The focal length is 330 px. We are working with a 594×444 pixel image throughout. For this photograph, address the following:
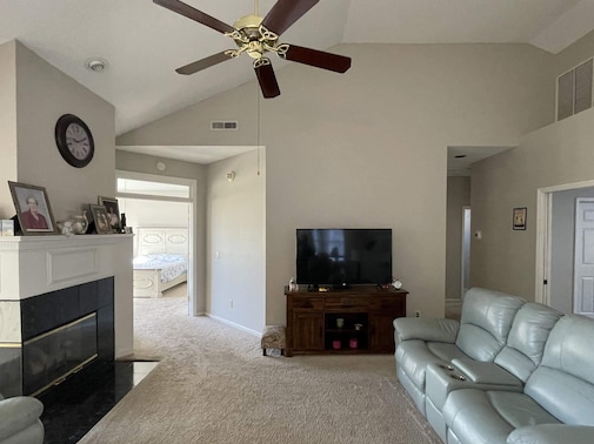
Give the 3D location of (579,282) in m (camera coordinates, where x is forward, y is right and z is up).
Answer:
(4.83, 4.05, -0.88)

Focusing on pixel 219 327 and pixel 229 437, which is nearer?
pixel 229 437

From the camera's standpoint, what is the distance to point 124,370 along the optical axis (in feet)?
11.6

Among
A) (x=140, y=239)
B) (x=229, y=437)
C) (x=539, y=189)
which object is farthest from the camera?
(x=140, y=239)

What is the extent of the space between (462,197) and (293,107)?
4.25 m

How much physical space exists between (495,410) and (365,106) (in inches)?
149

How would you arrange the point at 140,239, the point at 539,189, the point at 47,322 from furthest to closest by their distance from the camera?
the point at 140,239 > the point at 539,189 > the point at 47,322

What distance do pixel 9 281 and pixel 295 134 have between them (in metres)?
3.43

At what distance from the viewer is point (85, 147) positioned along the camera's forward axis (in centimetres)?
339

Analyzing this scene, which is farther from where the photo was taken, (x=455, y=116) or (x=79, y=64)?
(x=455, y=116)

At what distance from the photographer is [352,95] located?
461cm

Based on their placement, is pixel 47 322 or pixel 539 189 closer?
pixel 47 322

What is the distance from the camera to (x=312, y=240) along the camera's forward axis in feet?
13.9

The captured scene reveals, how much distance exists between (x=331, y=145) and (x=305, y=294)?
2.05 metres

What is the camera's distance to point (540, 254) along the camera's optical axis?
4.31 meters

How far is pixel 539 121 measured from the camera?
4633 mm

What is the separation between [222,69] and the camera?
4042mm

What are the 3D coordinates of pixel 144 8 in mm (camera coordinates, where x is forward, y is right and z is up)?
(2730, -1232, 1710)

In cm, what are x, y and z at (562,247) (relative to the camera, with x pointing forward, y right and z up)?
(450, 354, -34)

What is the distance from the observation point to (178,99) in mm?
4231

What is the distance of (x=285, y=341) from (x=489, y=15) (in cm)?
455

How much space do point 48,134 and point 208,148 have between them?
2.02 m

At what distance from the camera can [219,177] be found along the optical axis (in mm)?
5501
